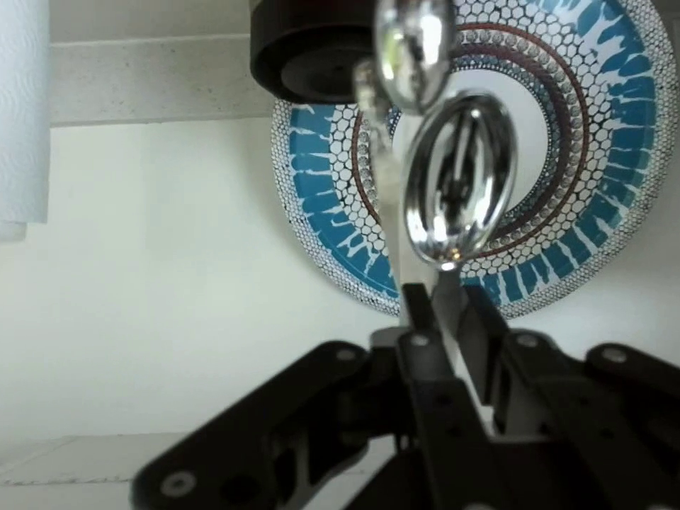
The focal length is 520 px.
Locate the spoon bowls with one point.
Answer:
[460,177]

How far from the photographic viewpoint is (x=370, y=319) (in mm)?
668

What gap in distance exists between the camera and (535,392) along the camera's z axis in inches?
3.92

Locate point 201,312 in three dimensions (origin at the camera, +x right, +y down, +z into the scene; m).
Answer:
(-0.180, 0.074, 0.678)

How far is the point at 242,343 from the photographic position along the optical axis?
67.7 cm

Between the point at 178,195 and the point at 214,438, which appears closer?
the point at 214,438

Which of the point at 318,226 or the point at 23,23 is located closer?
the point at 23,23

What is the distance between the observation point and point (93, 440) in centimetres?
68.1

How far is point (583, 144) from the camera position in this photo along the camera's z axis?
22.14 inches

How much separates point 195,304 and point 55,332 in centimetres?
19.1

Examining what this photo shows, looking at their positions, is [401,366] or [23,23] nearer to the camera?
[401,366]

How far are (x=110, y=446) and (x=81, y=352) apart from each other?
12.8cm

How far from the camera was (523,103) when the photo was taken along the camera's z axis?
553 mm

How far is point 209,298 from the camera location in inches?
26.62

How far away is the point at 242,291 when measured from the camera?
0.674m

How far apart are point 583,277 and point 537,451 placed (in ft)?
1.891

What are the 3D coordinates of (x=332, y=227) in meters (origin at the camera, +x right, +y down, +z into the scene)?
(-0.008, -0.032, 0.591)

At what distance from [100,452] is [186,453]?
64.6cm
